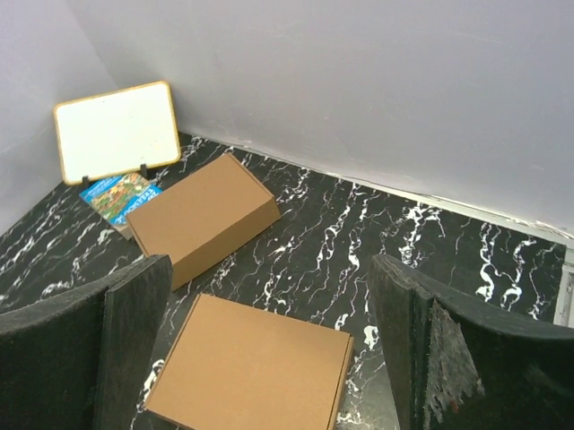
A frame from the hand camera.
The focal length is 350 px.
Operator: How far is the box near x=246, y=367 from the end of the gripper fingers?
Robot: 0.410 m
